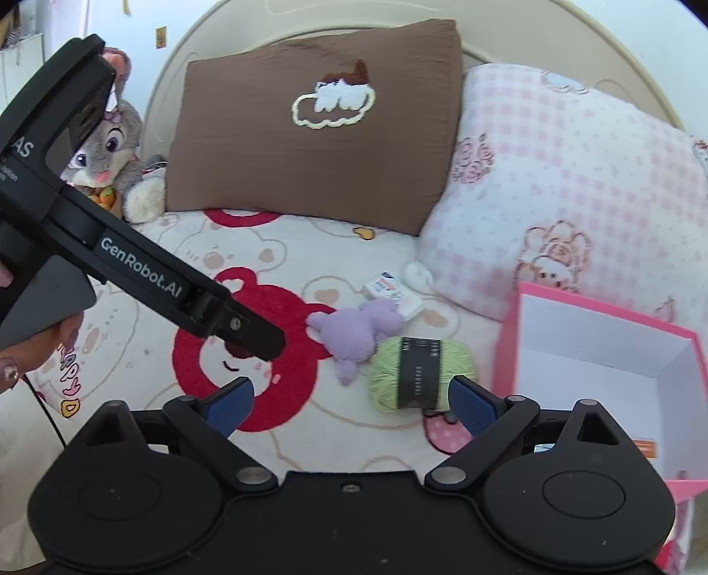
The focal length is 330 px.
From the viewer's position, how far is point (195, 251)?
1.815 feet

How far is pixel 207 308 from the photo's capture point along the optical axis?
12.0 cm

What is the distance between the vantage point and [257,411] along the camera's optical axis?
35.2 cm

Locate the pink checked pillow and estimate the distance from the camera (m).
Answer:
(575,186), 0.342 m

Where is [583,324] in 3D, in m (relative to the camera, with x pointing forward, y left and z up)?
(0.323, -0.280, -0.022)

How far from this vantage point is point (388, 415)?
13.64 inches

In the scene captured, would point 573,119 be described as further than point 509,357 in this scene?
Yes

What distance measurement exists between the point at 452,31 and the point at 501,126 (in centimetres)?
17.3

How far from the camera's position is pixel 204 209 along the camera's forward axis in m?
0.643

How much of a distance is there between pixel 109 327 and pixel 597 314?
2.261 ft

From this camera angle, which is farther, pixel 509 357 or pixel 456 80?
pixel 456 80

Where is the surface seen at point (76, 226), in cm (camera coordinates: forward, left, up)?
(7.8, 9.0, 2.6)

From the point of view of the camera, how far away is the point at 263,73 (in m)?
0.500

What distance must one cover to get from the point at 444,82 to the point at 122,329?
61.4cm

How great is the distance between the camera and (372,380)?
33.6 centimetres

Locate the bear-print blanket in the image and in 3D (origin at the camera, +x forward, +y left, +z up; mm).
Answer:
(283, 257), at (525, 107, 80)

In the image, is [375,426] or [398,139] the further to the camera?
[398,139]

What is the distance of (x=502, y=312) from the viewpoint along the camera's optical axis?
0.412 meters

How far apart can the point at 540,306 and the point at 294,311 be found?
1.037ft
